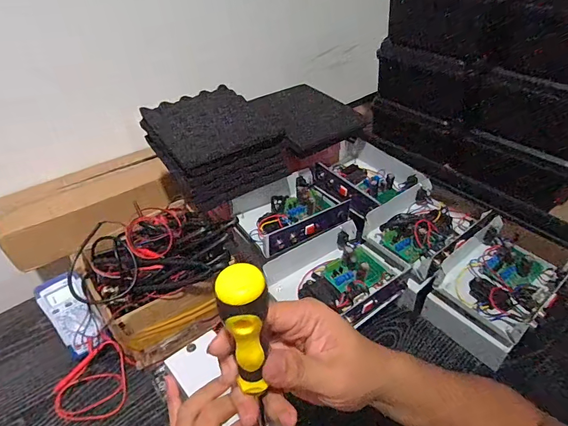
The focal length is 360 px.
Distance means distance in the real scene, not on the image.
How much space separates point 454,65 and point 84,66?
2.669 feet

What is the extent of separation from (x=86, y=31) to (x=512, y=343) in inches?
39.89

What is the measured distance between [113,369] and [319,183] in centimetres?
51.4

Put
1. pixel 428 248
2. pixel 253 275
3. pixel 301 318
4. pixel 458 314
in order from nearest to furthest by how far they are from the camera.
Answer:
1. pixel 253 275
2. pixel 301 318
3. pixel 458 314
4. pixel 428 248

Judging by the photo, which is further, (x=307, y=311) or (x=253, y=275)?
(x=307, y=311)

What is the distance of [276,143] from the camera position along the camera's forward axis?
0.71 meters

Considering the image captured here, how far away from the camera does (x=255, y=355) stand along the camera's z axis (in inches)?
8.58

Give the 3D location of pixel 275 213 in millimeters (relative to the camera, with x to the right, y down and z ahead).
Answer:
(-13, 0, 725)

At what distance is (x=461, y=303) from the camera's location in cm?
56.2

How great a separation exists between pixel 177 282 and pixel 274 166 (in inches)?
11.64

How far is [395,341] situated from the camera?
61.6 centimetres

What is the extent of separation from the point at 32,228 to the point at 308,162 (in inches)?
26.52

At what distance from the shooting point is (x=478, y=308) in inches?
21.56

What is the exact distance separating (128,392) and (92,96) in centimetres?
67.8

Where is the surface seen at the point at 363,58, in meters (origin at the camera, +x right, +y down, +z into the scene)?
(0.221, -0.424, 0.989)

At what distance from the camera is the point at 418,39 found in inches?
29.51

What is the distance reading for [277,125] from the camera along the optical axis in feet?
2.36

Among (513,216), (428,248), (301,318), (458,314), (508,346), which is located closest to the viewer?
(301,318)

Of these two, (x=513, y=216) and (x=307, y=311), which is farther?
(x=513, y=216)

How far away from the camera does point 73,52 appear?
838mm

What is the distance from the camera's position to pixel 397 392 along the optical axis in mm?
302

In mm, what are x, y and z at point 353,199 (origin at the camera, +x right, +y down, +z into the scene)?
(150, -28, 760)

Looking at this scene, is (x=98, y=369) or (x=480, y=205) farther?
(x=480, y=205)
